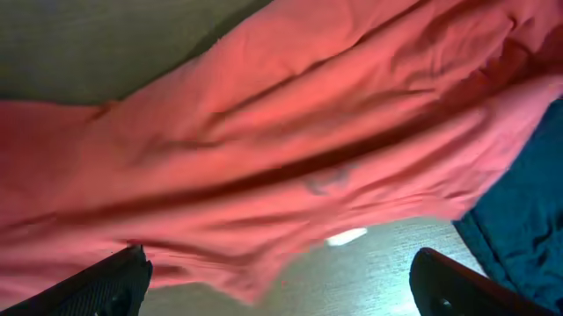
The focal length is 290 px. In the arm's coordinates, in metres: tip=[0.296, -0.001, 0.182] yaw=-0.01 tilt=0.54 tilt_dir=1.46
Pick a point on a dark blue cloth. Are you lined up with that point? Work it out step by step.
Dark blue cloth: pixel (511, 228)
Going straight down, the gripper lands at: (268, 213)
Offset right in the image ≈ 0.243 m
Offset up in the image ≈ -0.015 m
Image right, in the arm's axes = (cos(yaw), sin(yaw)) = (cos(-0.01), sin(-0.01)) = (1.000, -0.010)
Image up, in the arm's axes = (-sin(yaw), cos(yaw)) = (0.010, 1.000)
Move = offset right * image right + offset up * image up = 0.243 * (1.000, -0.010) + (-0.015) * (0.010, 1.000) = (0.243, -0.017) m
Target = tip + move = (0.296, -0.001) + (0.243, -0.017) = (0.539, -0.018) m
Distance to move = sqrt(0.243^2 + (-0.017)^2) = 0.244 m
Lined up (within 0.02 m)? 0.244 >= 0.02, so no
